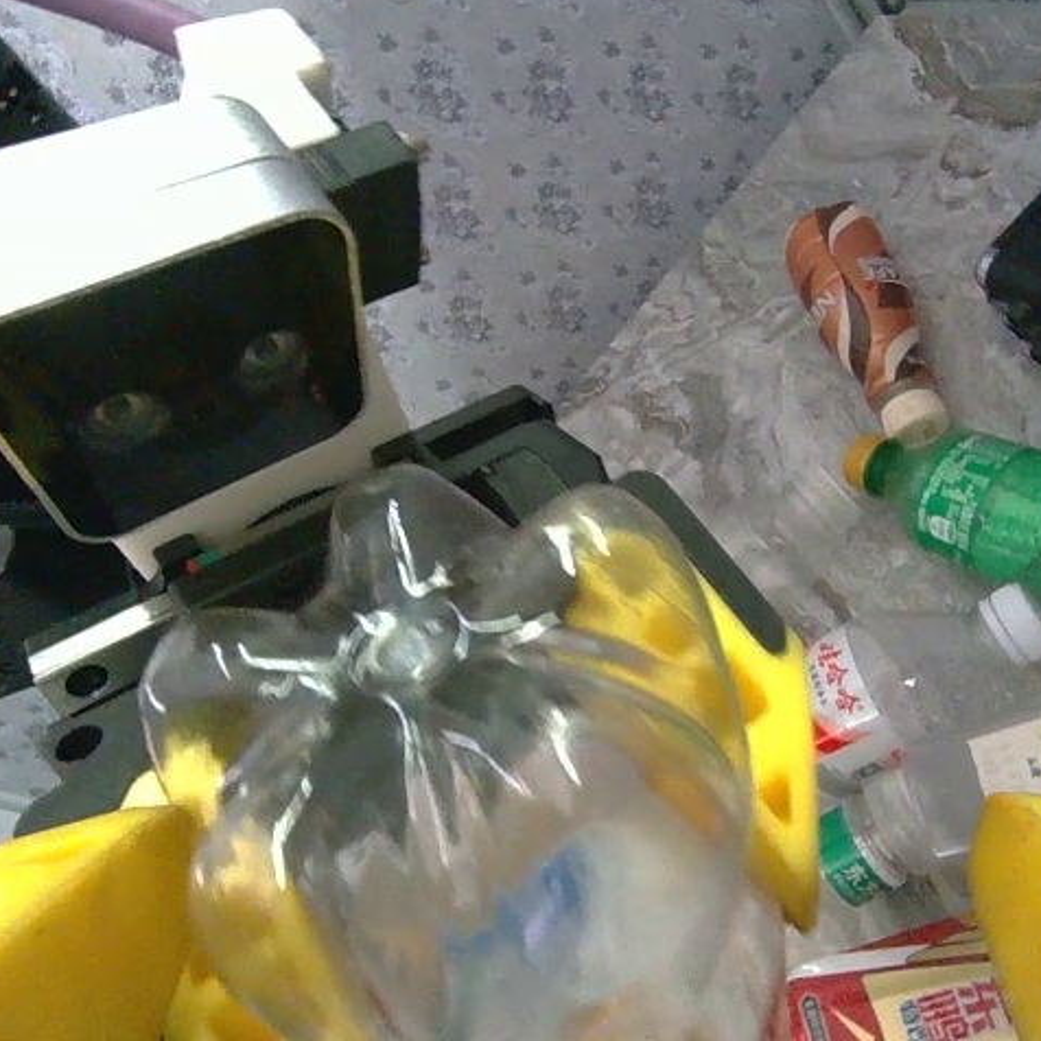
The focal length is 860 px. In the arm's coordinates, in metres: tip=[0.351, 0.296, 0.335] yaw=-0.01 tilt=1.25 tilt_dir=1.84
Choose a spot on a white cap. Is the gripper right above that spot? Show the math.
White cap: at (1015, 624)
Going straight down, the gripper lands: right of the picture
Gap right in the picture ≈ 0.006 m, after correcting for the viewing angle (in raw pixels, the point is left of the landing spot)
Gap up in the picture ≈ 0.154 m
Picture right, in the arm's axes = (cos(yaw), sin(yaw)) = (cos(-0.01), sin(-0.01)) = (1.000, -0.010)
Picture up, in the arm's axes = (-sin(yaw), cos(yaw)) = (0.010, 1.000)
Move = gap right · picture right + gap up · picture up = 0.006 · (1.000, -0.010) + 0.154 · (0.010, 1.000) = (0.008, 0.154) m
Target = tip + move = (0.351, 0.296) + (0.008, 0.154) = (0.359, 0.450) m
Distance to move = √(0.008² + 0.154²) = 0.154 m
Lined up (within 0.02 m)? 0.154 ≥ 0.02, so no
